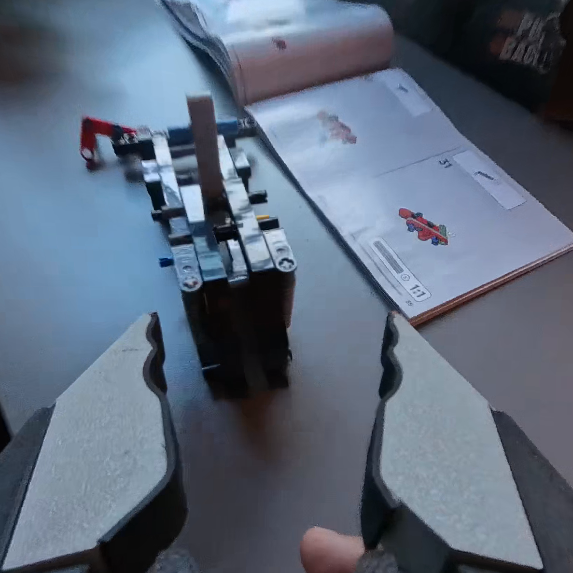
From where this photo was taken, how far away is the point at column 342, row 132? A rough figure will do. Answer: ~28 centimeters.
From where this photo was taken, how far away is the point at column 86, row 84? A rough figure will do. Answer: ~30 centimeters.
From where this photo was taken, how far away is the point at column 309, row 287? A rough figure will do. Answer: ~21 centimeters.
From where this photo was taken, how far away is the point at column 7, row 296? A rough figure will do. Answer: ~19 centimeters.
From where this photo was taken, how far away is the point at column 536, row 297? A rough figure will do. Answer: ~22 centimeters.
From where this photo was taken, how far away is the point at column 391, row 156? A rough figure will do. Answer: ~27 centimeters.
